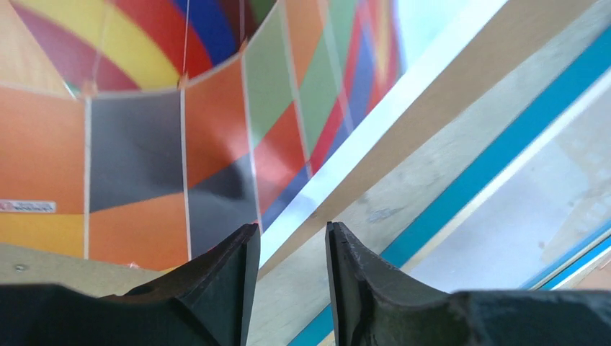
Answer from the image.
Q1. depth check: the spot at pixel (416,70) beyond the spot at pixel (205,106)?
a) Yes
b) No
A1. a)

Q2. depth check: the spot at pixel (220,50) beyond the spot at pixel (443,192)?
a) No
b) Yes
A2. a)

Q3. depth check: the spot at pixel (73,56) beyond the spot at pixel (360,50)?
a) No
b) Yes
A3. a)

Q4. Estimate depth: the spot at pixel (464,272).
a) 326 mm
b) 513 mm
c) 207 mm
d) 132 mm
A4. a)

Q5. The spot at pixel (464,272) from the spot at pixel (416,70), distance?
a) 432 mm
b) 260 mm
A5. b)

Q6. If you measured straight from the spot at pixel (73,56) to the spot at pixel (443,192) with a ruler, what would you get?
a) 315 mm
b) 218 mm
A6. b)

